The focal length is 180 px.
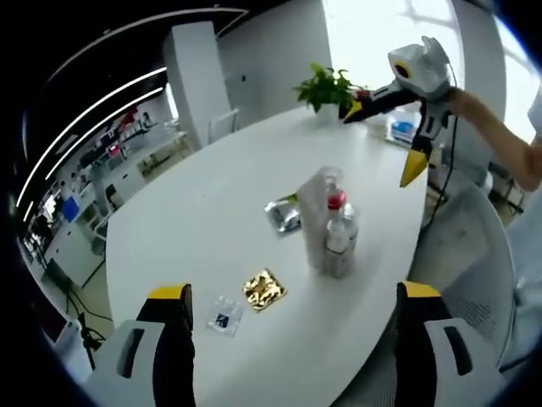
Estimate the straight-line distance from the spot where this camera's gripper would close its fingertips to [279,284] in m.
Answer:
0.191

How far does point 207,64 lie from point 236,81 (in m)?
0.831

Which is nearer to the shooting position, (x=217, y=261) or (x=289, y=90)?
(x=217, y=261)

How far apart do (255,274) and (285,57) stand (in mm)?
2822

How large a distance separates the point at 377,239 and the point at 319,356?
0.246 meters

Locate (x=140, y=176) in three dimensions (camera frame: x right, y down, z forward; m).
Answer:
(-1.787, -0.379, 1.580)

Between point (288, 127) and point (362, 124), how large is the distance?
449mm

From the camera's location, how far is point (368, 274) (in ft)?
0.918

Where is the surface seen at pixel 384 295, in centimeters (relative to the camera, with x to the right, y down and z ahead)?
(16.0, 14.5, 24.2)

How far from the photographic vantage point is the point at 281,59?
6.479 feet

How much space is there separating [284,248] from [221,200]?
0.910 ft

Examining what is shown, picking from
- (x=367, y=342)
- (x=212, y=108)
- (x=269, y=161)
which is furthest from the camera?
(x=212, y=108)

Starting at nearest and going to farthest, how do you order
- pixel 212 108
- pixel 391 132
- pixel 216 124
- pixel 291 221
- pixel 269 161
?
pixel 291 221, pixel 269 161, pixel 391 132, pixel 216 124, pixel 212 108

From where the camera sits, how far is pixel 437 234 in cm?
28.1

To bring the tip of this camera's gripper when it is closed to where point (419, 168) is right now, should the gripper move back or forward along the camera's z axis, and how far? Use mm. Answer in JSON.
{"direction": "forward", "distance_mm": 31}

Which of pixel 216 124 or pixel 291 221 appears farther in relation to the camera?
pixel 216 124

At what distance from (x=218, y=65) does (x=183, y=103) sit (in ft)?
2.593

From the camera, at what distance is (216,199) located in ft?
1.747

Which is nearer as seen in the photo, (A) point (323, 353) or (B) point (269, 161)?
(A) point (323, 353)

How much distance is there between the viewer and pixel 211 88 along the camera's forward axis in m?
2.030

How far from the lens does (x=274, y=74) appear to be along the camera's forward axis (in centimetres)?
219.2

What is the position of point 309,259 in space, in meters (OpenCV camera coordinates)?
(0.033, 0.081, 0.274)

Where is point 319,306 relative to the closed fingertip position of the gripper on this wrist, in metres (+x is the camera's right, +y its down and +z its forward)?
(0.052, 0.107, 0.131)

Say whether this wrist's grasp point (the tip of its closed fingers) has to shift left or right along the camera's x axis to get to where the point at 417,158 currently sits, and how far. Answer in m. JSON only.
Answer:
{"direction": "right", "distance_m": 0.145}

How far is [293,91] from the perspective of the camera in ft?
7.498

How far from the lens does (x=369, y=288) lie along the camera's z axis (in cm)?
25.9

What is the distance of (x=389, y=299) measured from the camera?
235mm
